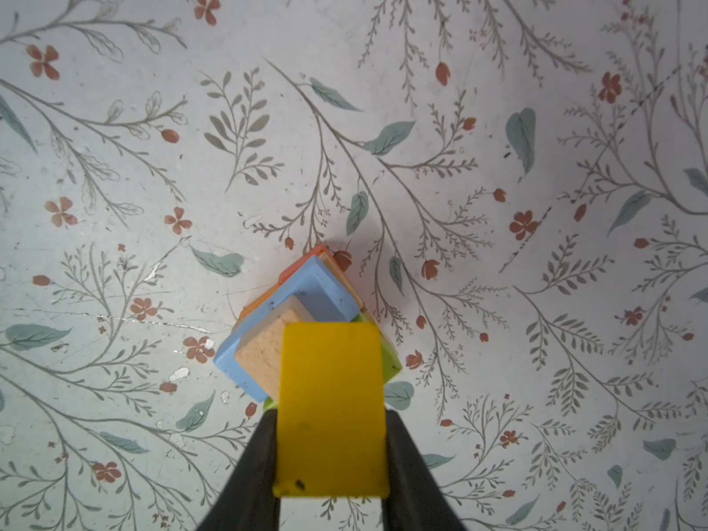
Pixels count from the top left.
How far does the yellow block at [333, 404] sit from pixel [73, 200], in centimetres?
15.7 centimetres
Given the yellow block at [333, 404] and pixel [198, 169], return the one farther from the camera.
I think pixel [198, 169].
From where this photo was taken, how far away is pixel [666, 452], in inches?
10.0 inches, roughly.
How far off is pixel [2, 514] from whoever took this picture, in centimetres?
About 16.5 centimetres.
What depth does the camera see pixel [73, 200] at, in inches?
5.3 inches, roughly.
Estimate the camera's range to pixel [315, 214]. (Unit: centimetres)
About 15.9 centimetres.
